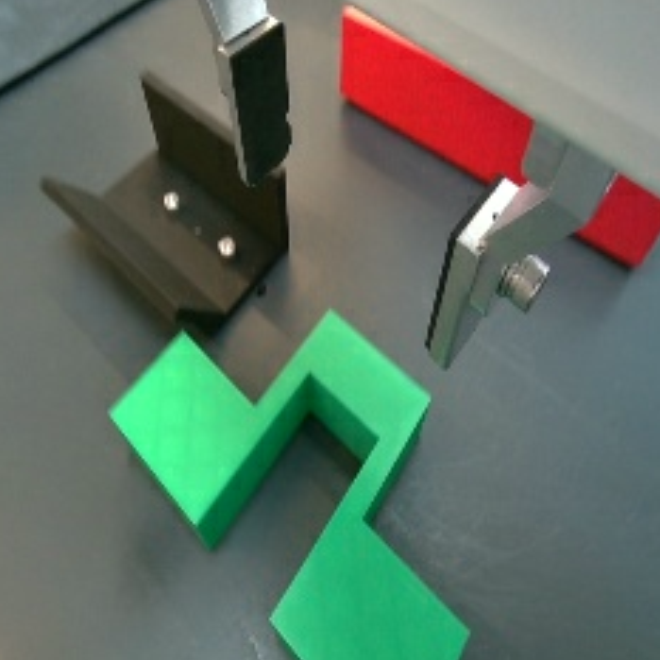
Which one's further back, the spot at (x=536, y=431) or the spot at (x=601, y=242)? Answer in a sentence.
Comparing the spot at (x=601, y=242) and the spot at (x=536, y=431), the more distant object is the spot at (x=601, y=242).
Would the spot at (x=383, y=196) be more than 220 mm from the camera in this shot? True or false?
true
What's the camera depth reading for the spot at (x=553, y=471)? Roughly is fine. Answer in a sentence.
The spot at (x=553, y=471) has a depth from the camera of 223 mm.
What's the camera depth reading for the spot at (x=298, y=409)? Roughly is fine. Answer in a sentence.
The spot at (x=298, y=409) lies at roughly 220 mm from the camera.
distance camera the spot at (x=604, y=599)
Roughly is fine. Answer in a sentence.
The spot at (x=604, y=599) has a depth from the camera of 197 mm.
Next, the distance between the spot at (x=383, y=196) and the spot at (x=658, y=590). Roughly is fine. Answer in a sentence.
Measured in 3D, the distance from the spot at (x=383, y=196) to the spot at (x=658, y=590) is 221 mm.
Is distance camera to the spot at (x=658, y=590) smaller than 470 mm? True or false?
true
